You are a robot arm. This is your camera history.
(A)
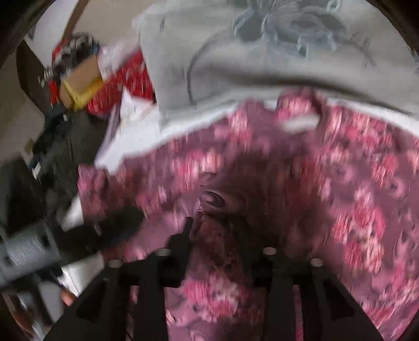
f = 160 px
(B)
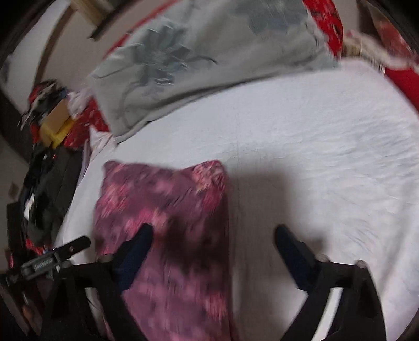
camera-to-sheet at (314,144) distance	6.6 inches
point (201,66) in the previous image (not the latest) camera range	7.9 inches
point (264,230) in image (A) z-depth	4.7 inches
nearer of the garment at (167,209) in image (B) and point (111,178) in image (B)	the garment at (167,209) in image (B)
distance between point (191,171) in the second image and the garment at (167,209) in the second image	2.1 inches
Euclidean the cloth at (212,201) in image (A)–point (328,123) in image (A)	5.7 inches
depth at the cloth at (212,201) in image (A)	5.7 inches
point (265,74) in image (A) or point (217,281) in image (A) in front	point (217,281) in image (A)
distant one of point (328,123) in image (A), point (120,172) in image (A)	point (120,172) in image (A)
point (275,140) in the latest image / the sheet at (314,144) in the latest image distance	2.0 inches
